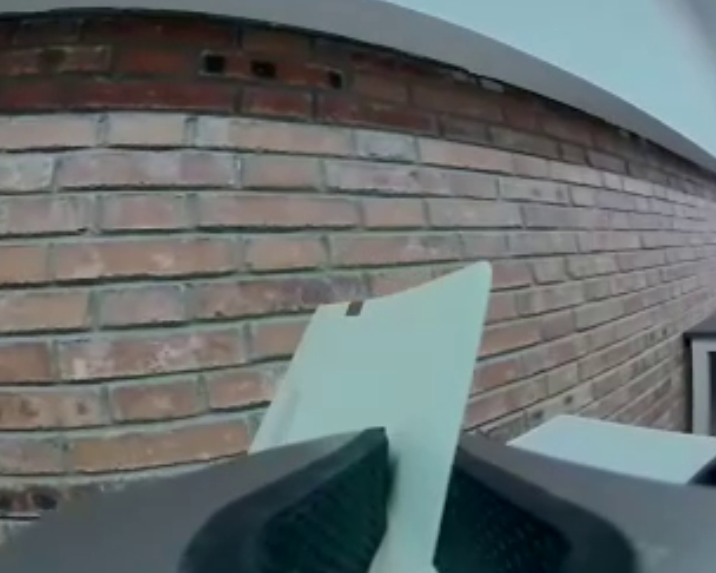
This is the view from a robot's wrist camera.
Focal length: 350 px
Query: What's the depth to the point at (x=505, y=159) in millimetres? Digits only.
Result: 682
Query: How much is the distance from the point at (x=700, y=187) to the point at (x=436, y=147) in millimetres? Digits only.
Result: 1634
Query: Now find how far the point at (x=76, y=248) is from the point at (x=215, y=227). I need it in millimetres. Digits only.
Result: 183
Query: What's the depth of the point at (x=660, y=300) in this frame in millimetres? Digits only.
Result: 926
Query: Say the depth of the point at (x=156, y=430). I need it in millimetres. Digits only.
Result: 417
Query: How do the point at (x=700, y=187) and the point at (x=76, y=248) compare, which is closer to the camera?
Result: point at (x=76, y=248)
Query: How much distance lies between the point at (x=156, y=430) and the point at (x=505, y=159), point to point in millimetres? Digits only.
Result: 771
